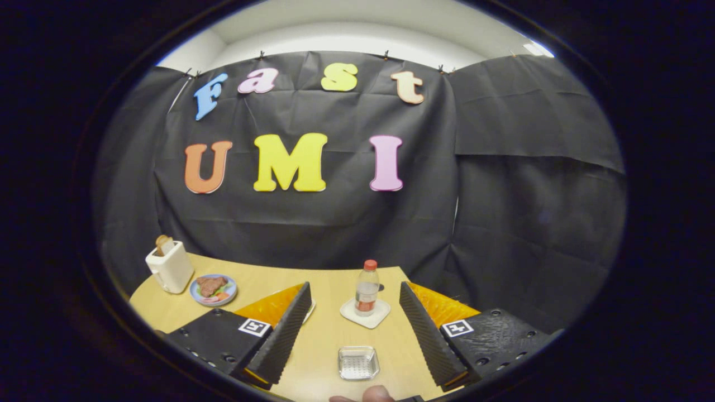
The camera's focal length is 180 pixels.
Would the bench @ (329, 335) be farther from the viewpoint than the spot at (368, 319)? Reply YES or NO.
NO
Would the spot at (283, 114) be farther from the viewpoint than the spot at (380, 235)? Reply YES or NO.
NO
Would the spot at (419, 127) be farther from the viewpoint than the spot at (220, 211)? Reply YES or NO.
YES
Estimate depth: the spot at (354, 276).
67.8 cm
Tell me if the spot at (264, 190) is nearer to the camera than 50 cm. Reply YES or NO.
NO
